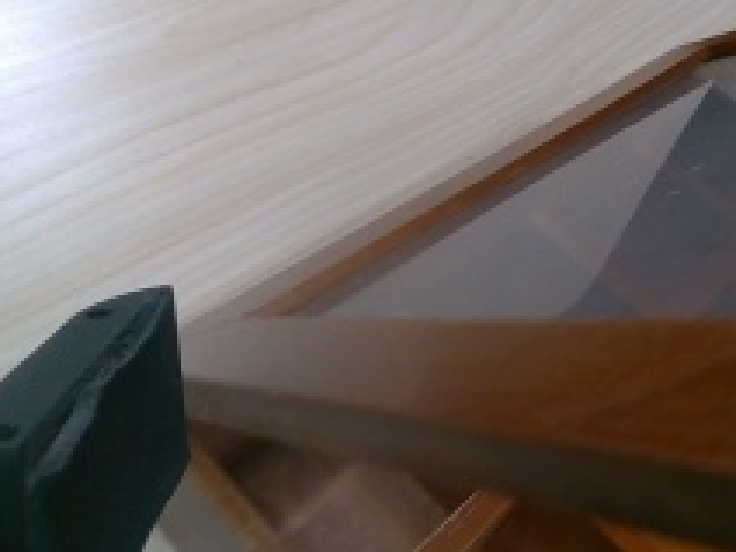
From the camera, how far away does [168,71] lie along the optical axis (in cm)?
32.5

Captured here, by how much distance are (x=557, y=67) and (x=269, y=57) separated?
0.492ft

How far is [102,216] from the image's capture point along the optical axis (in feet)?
0.872

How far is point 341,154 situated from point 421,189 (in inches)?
1.42

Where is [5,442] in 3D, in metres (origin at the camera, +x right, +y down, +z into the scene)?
(-0.031, 0.014, 0.065)

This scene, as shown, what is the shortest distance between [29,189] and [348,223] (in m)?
0.114

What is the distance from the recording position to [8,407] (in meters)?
0.071

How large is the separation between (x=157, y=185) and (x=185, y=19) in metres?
0.111

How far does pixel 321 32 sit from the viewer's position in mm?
366

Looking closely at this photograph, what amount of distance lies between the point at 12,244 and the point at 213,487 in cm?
13.8

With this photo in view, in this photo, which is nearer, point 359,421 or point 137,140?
point 359,421

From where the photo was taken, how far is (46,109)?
29.5cm

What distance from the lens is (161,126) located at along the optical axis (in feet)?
0.987

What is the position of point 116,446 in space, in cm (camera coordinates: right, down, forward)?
(-2.5, 1.7, 7.6)

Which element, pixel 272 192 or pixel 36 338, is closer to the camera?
pixel 36 338

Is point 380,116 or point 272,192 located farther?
point 380,116

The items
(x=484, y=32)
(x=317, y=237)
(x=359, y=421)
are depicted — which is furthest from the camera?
(x=484, y=32)

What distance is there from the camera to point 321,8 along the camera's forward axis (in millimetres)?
380

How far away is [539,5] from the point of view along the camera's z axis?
42.9 centimetres

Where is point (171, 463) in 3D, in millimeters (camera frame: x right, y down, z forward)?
(-22, 22, 87)

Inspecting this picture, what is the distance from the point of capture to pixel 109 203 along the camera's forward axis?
0.886 feet

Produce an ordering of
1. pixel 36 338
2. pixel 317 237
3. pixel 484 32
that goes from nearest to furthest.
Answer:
pixel 36 338 < pixel 317 237 < pixel 484 32
